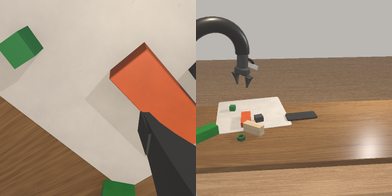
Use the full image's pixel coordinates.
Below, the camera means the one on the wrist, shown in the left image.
Q: Straight-line distance, the cube at (20, 47) to the block at (160, 95)?
A: 15.0cm
Q: What distance is the block at (160, 95) from the camera at?
A: 22.9cm
Q: Where along the depth axis is the cube at (20, 47), counting from the camera?
A: 21.5cm
